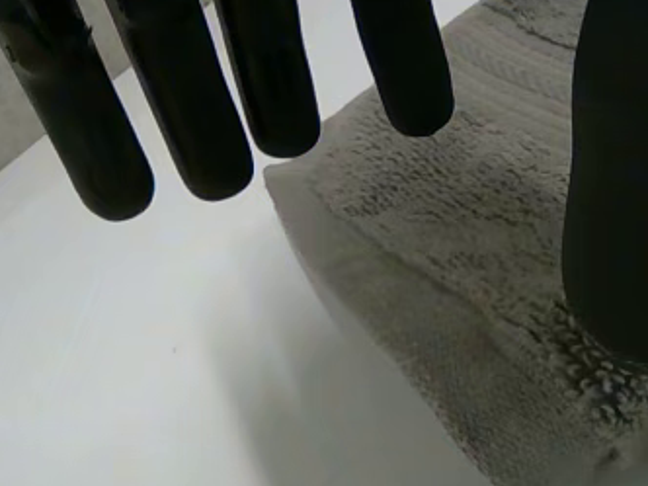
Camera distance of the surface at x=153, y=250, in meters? 0.330 m
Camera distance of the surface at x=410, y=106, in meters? 0.155 m
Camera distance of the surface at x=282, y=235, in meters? 0.272 m
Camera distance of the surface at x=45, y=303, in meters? 0.359 m
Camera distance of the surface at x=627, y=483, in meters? 0.129 m
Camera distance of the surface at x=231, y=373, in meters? 0.227 m
